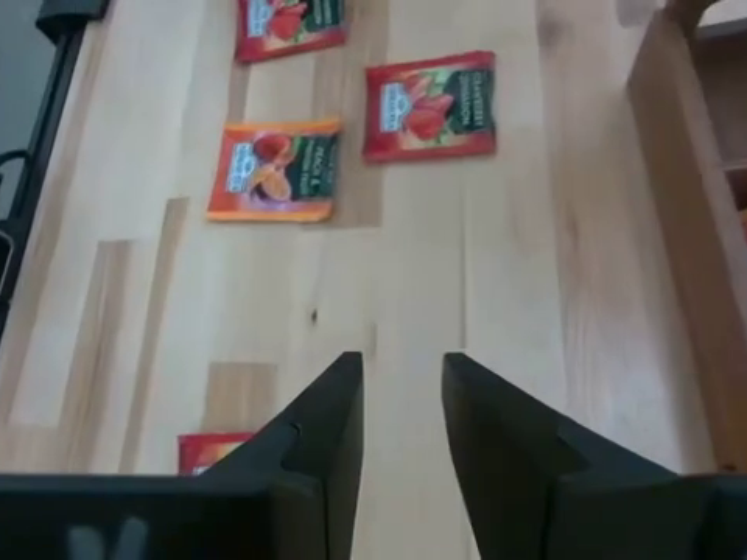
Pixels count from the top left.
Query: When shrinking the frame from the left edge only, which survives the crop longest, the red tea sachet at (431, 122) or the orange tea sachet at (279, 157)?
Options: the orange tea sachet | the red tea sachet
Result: the red tea sachet
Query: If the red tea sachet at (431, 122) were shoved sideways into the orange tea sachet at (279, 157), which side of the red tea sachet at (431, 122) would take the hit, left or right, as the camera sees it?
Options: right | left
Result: left
